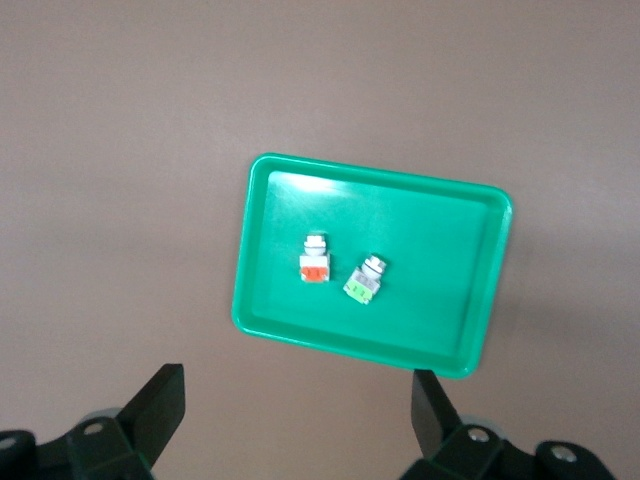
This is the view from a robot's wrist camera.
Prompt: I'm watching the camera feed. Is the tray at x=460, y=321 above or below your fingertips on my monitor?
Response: above

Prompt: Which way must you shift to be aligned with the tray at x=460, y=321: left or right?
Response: right

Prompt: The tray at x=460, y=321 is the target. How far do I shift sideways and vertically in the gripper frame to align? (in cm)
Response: right by 19.4, then down by 7.3

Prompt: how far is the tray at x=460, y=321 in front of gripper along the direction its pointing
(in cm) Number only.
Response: 35.1

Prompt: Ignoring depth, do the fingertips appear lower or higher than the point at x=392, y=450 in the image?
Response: higher

